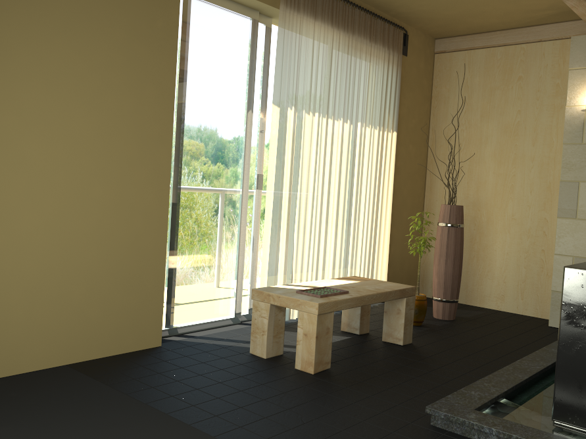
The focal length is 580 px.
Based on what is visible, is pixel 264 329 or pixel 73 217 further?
pixel 264 329

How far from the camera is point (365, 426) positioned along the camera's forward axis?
102 inches

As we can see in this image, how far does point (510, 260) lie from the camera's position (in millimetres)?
5517

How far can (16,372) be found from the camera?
2.93 meters

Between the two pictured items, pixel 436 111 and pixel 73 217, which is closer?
pixel 73 217

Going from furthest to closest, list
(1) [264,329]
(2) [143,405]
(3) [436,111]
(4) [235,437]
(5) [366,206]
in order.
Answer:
(3) [436,111] → (5) [366,206] → (1) [264,329] → (2) [143,405] → (4) [235,437]

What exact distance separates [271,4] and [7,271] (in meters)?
2.53

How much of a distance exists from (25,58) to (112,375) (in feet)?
5.44

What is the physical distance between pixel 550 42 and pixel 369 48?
1666 millimetres

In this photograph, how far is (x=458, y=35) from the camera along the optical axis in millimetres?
5842

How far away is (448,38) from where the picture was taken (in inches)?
232

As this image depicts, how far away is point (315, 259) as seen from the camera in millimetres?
4670

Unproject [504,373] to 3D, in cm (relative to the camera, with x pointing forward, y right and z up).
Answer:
(325, 116, -85)

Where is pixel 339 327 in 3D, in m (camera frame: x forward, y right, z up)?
(4.44, 0.35, -0.82)

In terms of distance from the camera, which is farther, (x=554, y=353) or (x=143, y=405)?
(x=554, y=353)

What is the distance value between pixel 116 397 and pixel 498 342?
9.25ft

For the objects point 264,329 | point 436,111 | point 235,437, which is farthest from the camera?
point 436,111

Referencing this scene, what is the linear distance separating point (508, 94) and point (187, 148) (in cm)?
327

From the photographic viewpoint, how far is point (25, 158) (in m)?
2.87

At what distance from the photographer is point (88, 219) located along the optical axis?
3163 millimetres

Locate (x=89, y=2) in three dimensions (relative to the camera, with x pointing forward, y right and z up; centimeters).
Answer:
(306, -109, 115)

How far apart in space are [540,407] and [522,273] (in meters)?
2.69

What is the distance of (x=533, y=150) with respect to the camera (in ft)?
17.6
